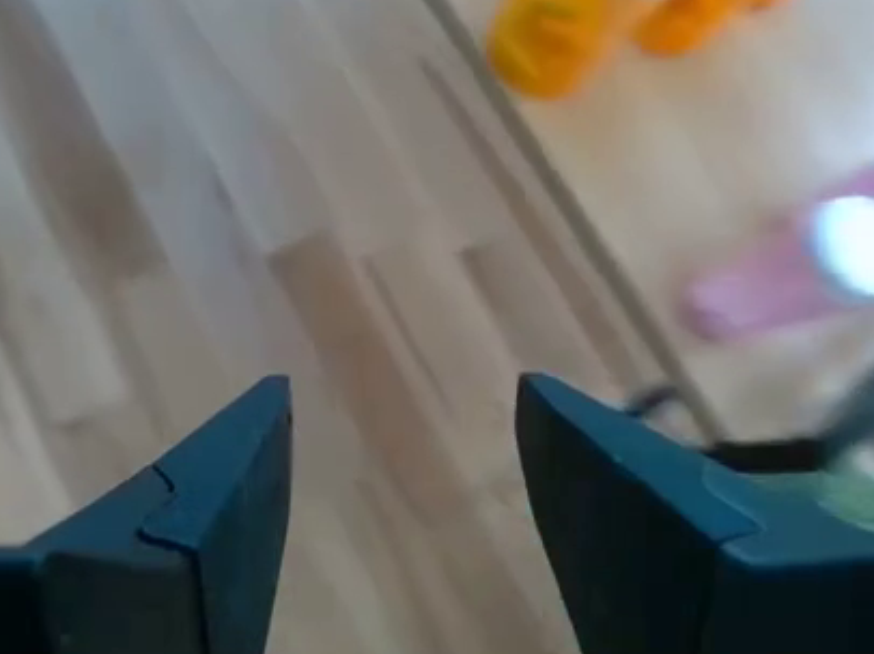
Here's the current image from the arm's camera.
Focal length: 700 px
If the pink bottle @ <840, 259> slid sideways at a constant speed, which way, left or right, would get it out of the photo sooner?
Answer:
right
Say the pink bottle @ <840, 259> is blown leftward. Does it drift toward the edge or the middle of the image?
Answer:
the middle
